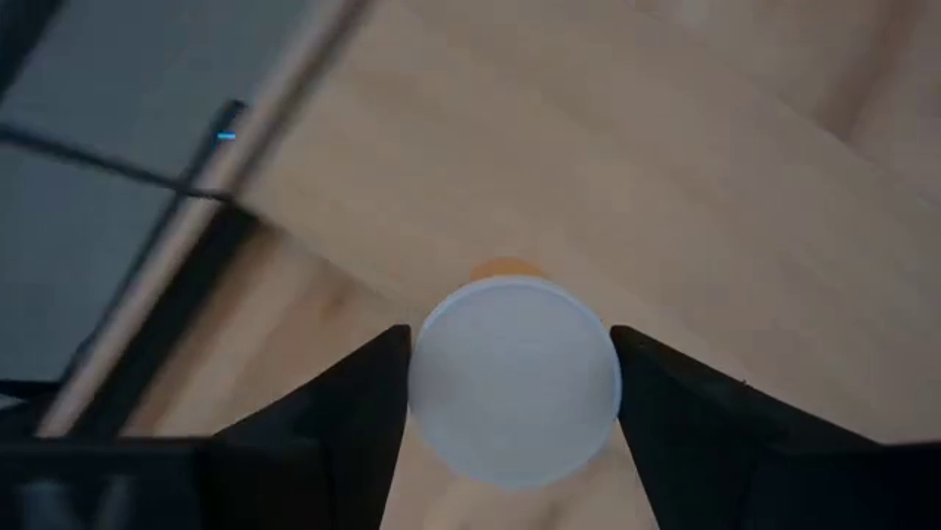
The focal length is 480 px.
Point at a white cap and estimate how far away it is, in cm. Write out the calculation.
Pixel: (515, 370)
Edge pixels: (514, 277), (514, 488)
Apparent size = 488 - 277 = 211 px
Actual size ~ 4.3 cm
Distance = focal length * actual size / apparent size = 480 * 4.3 / 211 = 9.8 cm
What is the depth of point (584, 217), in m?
0.239
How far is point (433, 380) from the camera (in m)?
0.096
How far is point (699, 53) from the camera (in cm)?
24.0
